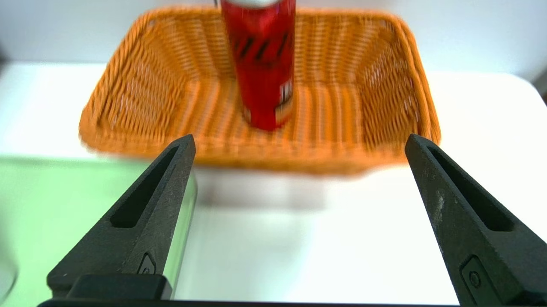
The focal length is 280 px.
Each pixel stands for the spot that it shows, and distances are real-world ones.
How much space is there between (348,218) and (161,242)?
0.219 m

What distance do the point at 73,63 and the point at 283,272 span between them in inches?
16.74

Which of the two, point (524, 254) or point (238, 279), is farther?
point (238, 279)

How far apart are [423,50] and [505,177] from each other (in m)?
0.180

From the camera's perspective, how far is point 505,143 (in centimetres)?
31.6

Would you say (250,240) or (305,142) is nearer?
(250,240)

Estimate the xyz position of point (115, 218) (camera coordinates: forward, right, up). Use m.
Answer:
(0.077, -0.044, -0.018)

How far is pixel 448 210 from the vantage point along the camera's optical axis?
8.6 centimetres

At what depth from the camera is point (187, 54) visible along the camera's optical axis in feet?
1.143

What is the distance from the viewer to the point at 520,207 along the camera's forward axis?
273mm

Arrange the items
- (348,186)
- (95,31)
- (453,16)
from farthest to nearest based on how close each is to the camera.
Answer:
(95,31)
(453,16)
(348,186)

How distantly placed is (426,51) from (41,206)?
1.577 ft

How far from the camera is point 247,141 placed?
322 millimetres

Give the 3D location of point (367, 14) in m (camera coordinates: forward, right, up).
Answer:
(0.302, 0.102, 0.152)

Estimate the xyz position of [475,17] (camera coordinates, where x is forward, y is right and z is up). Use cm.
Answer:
(31.6, 23.2, 15.7)

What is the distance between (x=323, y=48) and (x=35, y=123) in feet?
1.227

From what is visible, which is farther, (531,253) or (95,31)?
(95,31)

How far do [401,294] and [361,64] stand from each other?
0.250 m

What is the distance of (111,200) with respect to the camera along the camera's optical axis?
0.942 ft

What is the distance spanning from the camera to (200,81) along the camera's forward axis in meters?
0.372

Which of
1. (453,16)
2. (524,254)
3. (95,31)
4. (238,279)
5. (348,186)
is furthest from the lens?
(95,31)

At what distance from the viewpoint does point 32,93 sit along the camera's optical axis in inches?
15.16

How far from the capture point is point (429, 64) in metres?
0.373
